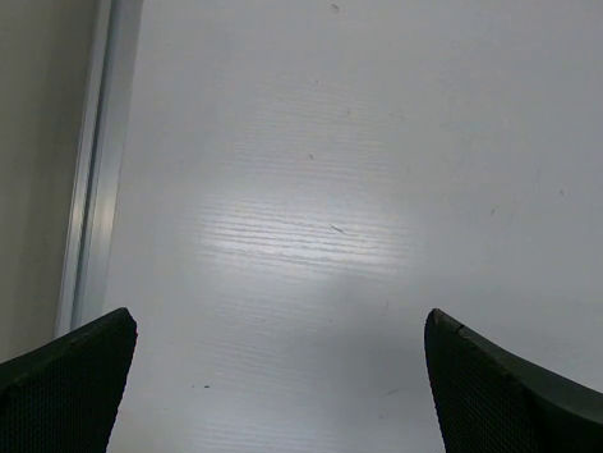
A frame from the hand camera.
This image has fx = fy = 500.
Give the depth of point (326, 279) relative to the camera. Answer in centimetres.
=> It's about 37.6 centimetres away.
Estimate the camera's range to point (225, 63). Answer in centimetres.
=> 39.9 centimetres or so.
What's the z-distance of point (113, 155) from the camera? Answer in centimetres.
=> It's 40.1 centimetres away.
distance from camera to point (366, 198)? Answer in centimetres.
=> That's 37.9 centimetres.
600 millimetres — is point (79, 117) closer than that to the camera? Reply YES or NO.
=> YES
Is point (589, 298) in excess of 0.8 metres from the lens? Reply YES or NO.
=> NO
